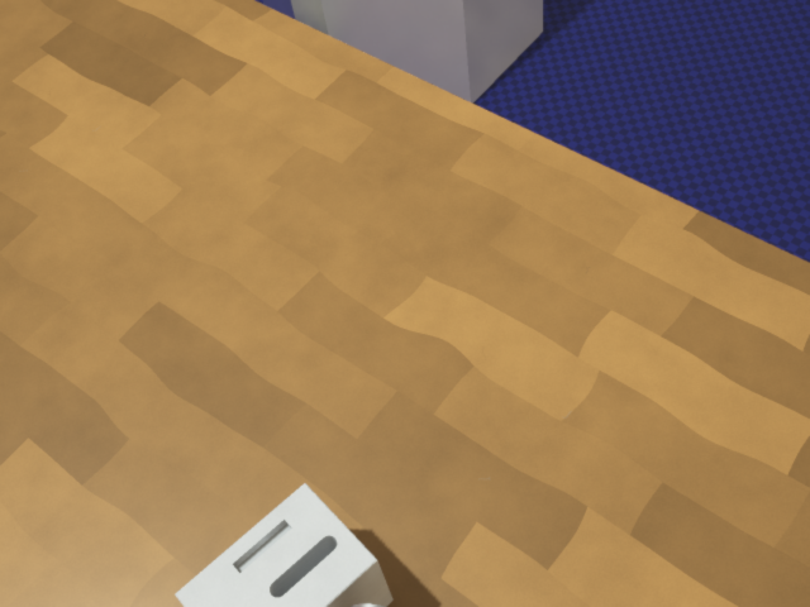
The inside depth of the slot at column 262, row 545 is 5 millimeters.
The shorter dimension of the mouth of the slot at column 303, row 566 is 7 millimeters.
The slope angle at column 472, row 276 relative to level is 0°.
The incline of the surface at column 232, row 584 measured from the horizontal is 0°.
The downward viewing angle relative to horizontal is 55°.
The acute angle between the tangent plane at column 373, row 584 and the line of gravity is 0°.
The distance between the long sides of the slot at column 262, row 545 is 6 millimeters.
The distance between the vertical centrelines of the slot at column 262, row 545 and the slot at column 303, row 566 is 21 millimeters.
